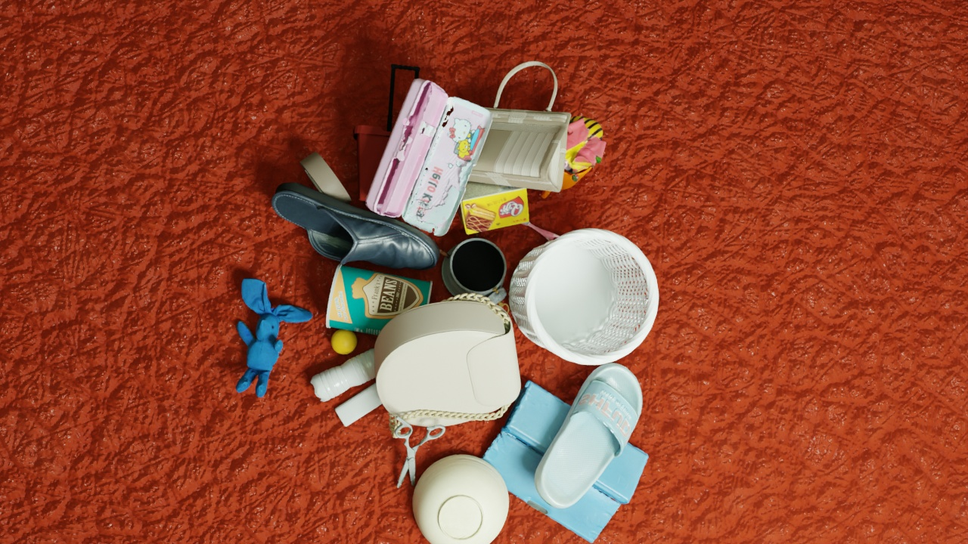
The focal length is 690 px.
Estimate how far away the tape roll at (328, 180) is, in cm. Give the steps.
Edges: (311, 152), (345, 202)
Actual size across the view ≈ 9.4 cm
Size in the image = √((345 − 311)² + (202 − 152)²) = 60 px
Depth = focal length × actual size / size in the image = 690 × 9.4 / 60 = 108.1 cm
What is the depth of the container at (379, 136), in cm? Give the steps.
Edges: (417, 65), (359, 200)
Actual size across the view ≈ 22.9 cm
Size in the image = √((417 − 359)² + (200 − 65)²) = 147 px
Depth = focal length × actual size / size in the image = 690 × 22.9 / 147 = 107.5 cm
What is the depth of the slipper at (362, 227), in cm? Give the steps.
Edges: (271, 203), (437, 263)
Actual size across the view ≈ 26.6 cm
Size in the image = √((437 − 271)² + (263 − 203)²) = 177 px
Depth = focal length × actual size / size in the image = 690 × 26.6 / 177 = 103.7 cm
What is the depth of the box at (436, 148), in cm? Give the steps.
Edges: (438, 85), (385, 216)
Actual size across the view ≈ 20.4 cm
Size in the image = √((438 − 385)² + (216 − 85)²) = 141 px
Depth = focal length × actual size / size in the image = 690 × 20.4 / 141 = 99.8 cm
